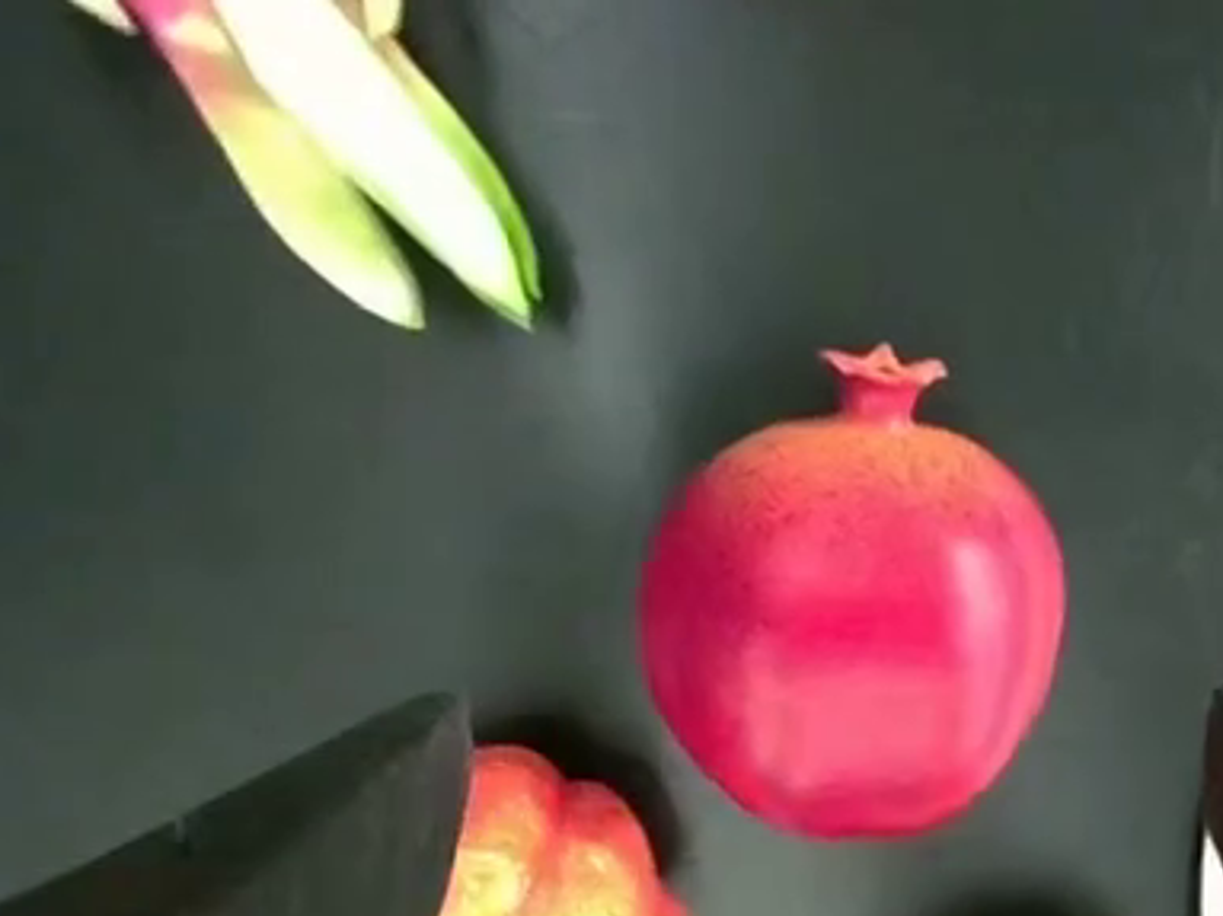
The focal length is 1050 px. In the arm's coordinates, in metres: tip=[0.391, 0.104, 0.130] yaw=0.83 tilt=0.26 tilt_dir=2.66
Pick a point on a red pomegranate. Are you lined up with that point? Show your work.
Red pomegranate: pixel (854, 614)
Going straight down, the gripper lands at: (847, 638)
Offset right in the picture ≈ 0.001 m
Offset up in the picture ≈ 0.004 m
Picture right, in the arm's axes = (cos(yaw), sin(yaw)) = (cos(0.83), sin(0.83)) = (0.675, 0.738)
Picture up, in the arm's axes = (-sin(yaw), cos(yaw)) = (-0.738, 0.675)
Move = offset right × picture right + offset up × picture up = 0.001 × (0.675, 0.738) + 0.004 × (-0.738, 0.675) = (-0.002, 0.003) m
Goal = tip + move = (0.391, 0.104) + (-0.002, 0.003) = (0.389, 0.107) m
Distance to move = √((-0.002)² + 0.003²) = 0.004 m
Lined up (within 0.02 m)? 0.004 < 0.02, so yes
